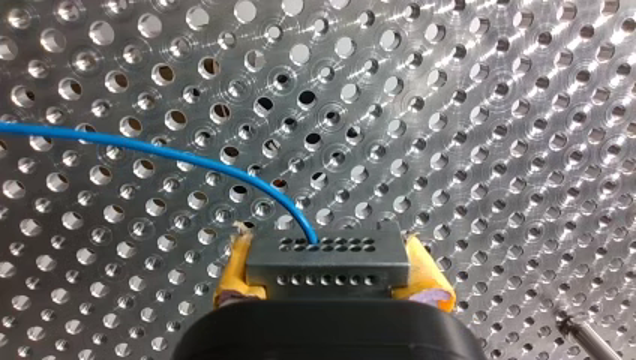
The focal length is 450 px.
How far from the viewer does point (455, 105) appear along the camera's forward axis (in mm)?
213

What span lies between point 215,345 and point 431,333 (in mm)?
38

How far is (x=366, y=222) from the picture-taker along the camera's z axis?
0.764 ft

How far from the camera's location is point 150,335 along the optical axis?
9.72 inches

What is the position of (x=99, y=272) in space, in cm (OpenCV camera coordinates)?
(-11.1, 4.0, 23.0)

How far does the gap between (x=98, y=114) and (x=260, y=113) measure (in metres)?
0.071

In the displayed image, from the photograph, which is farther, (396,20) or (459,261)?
(459,261)

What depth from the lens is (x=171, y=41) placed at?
0.627 ft

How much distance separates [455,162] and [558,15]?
78 mm

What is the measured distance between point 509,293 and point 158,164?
0.202m

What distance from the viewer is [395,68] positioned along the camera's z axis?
204 mm

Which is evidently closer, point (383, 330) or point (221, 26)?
point (383, 330)

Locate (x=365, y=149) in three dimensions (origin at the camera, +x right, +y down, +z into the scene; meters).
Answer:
(0.022, -0.021, 0.217)

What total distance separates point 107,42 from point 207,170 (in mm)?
68

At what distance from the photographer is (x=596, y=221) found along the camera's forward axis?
24.5 centimetres

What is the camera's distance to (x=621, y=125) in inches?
8.85

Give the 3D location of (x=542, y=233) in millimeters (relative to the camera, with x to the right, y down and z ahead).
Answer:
(120, 22, 245)

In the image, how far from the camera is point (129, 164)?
0.210 meters

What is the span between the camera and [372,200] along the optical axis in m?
0.228

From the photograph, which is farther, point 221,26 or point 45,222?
point 45,222

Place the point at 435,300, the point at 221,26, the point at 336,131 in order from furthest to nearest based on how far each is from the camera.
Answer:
the point at 336,131, the point at 221,26, the point at 435,300

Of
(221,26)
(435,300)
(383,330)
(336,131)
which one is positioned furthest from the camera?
(336,131)

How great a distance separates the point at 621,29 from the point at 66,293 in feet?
0.978
